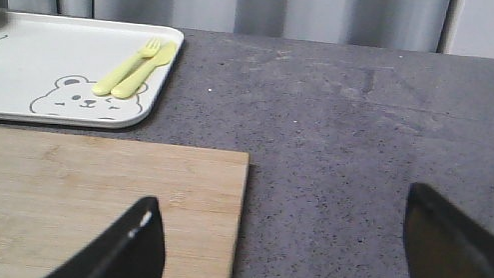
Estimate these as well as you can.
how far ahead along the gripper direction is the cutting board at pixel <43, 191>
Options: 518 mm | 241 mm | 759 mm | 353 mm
241 mm
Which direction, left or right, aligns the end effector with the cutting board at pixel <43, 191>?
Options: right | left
left
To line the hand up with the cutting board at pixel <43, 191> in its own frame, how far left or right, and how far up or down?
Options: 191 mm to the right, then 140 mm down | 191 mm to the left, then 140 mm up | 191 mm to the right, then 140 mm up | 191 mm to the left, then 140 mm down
191 mm to the left, then 140 mm down
